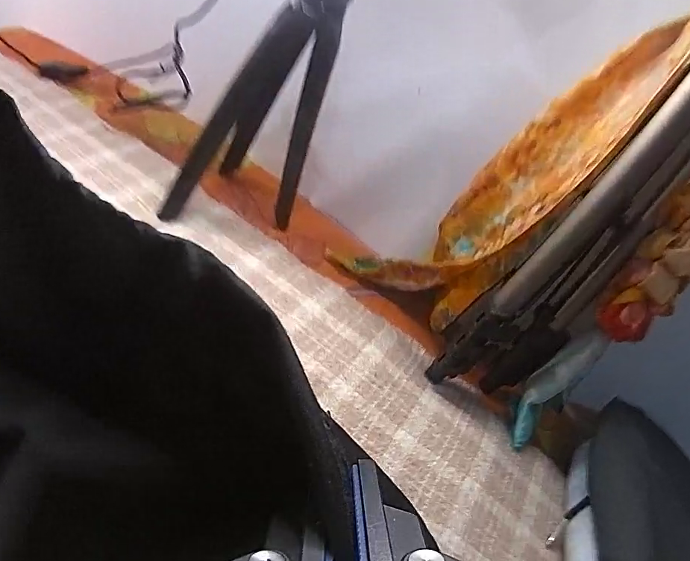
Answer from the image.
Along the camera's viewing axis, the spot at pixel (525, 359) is 26.9 centimeters out.
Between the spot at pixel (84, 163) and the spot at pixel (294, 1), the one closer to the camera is the spot at pixel (294, 1).
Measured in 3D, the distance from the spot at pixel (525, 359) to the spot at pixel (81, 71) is 43.8 centimeters.
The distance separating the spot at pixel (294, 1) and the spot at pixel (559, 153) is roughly 16.7 centimeters.
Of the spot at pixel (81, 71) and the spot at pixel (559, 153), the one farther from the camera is the spot at pixel (81, 71).
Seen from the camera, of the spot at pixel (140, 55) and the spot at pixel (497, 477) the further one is the spot at pixel (140, 55).
